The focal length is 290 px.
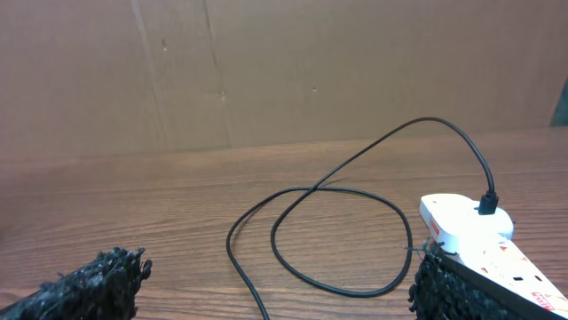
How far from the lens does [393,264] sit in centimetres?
32.0

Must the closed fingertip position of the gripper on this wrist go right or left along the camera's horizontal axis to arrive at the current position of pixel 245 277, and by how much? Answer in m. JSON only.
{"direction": "left", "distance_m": 0.039}

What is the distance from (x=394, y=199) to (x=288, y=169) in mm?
194

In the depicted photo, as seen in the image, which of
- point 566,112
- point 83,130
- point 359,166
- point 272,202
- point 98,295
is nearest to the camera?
point 98,295

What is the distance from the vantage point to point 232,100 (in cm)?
61.1

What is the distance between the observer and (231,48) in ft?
1.853

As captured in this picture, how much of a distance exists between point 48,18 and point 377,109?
0.687 m

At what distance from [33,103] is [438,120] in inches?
35.07

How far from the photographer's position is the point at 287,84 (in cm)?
58.7

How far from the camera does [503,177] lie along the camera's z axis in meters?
0.441

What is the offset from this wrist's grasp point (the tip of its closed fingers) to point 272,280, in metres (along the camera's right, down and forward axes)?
(-0.009, 0.099, 0.223)

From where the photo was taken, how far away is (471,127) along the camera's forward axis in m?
0.593

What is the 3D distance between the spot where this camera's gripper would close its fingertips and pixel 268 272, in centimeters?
25.2

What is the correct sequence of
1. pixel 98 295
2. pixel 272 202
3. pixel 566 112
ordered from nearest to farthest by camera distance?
pixel 98 295, pixel 272 202, pixel 566 112

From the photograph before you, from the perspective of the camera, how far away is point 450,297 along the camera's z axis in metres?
0.078

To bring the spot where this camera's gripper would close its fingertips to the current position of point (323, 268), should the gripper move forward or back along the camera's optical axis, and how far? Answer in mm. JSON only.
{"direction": "forward", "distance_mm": 230}

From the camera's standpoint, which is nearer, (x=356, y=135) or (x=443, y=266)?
(x=443, y=266)

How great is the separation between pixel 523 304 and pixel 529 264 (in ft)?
0.943

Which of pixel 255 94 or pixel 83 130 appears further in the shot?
pixel 83 130

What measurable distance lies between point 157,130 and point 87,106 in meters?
0.164

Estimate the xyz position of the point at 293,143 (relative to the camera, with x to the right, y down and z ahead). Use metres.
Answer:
(0.026, -0.034, 0.640)

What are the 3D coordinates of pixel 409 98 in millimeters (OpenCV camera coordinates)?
(258, -122, 578)

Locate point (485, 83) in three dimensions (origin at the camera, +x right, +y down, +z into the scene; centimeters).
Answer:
(39.5, -14.6, 55.1)

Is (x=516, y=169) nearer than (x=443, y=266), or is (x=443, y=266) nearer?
(x=443, y=266)

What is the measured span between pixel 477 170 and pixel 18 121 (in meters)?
0.971

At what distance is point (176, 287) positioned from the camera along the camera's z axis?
1.059ft

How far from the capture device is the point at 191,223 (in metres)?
0.424
